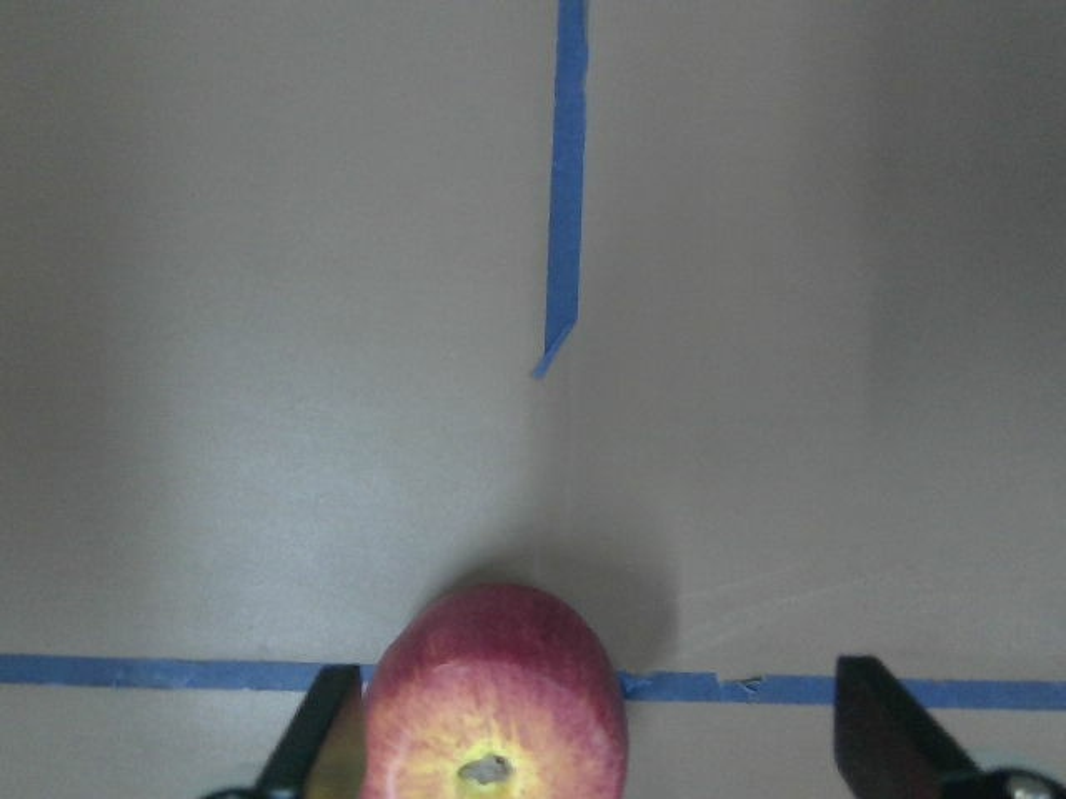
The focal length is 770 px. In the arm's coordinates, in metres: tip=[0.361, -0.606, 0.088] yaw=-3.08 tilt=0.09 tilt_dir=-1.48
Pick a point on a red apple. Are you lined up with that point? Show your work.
Red apple: pixel (497, 701)
Where the gripper would land: (575, 574)
Offset right in the picture ≈ -0.022 m
Offset up in the picture ≈ -0.019 m
Picture right, in the arm's axes = (cos(yaw), sin(yaw)) = (cos(-3.08), sin(-3.08)) = (-0.998, -0.062)
Picture up, in the arm's axes = (-sin(yaw), cos(yaw)) = (0.062, -0.998)
Move = offset right × picture right + offset up × picture up = -0.022 × (-0.998, -0.062) + (-0.019) × (0.062, -0.998) = (0.021, 0.020) m
New position = tip + move = (0.361, -0.606) + (0.021, 0.020) = (0.382, -0.586) m
Length of the move = √(0.021² + 0.020²) = 0.029 m
Lined up (within 0.02 m)? 0.029 ≥ 0.02, so no
